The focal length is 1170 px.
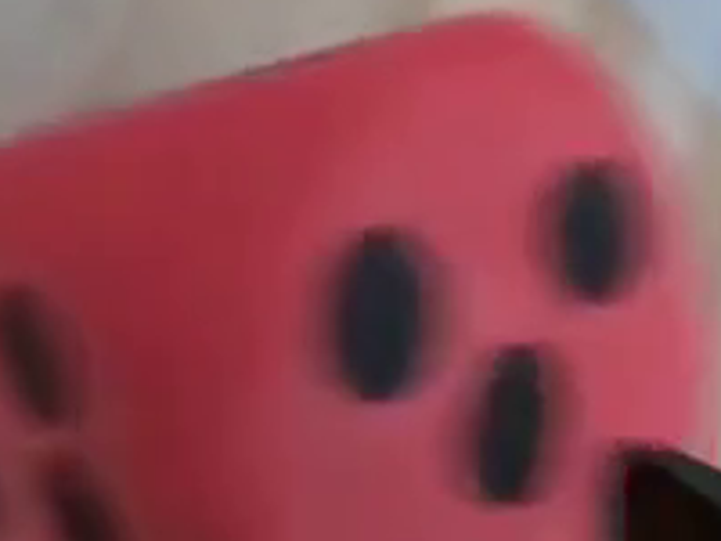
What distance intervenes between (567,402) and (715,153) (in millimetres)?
183

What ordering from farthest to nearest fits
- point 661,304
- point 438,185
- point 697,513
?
point 661,304 → point 438,185 → point 697,513

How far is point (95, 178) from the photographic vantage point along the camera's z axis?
0.120m

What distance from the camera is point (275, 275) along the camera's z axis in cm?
10.9

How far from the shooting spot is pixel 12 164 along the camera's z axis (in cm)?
13.4

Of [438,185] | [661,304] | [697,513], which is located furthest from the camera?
[661,304]

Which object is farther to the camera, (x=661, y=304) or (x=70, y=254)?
(x=661, y=304)

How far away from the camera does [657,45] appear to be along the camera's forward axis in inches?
11.20

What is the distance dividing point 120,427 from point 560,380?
4.9 cm

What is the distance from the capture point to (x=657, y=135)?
0.935 feet

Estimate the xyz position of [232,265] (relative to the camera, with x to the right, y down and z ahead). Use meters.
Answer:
(-0.012, 0.000, 0.109)

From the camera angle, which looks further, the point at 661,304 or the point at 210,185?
the point at 661,304

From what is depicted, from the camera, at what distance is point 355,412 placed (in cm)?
11.4

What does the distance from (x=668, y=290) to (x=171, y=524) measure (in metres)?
0.070

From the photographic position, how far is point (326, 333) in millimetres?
111

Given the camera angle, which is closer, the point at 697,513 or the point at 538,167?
the point at 697,513

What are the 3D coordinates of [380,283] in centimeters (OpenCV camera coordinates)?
(0.1, 0.1, 11.5)

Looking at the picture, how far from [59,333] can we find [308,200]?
0.029 m

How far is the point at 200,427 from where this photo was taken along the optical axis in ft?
0.355

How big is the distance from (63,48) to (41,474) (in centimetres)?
7.7

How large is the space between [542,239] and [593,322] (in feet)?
0.041

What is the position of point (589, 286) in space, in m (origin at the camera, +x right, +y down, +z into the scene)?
(0.024, 0.002, 0.136)

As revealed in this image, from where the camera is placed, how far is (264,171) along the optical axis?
11.3 cm
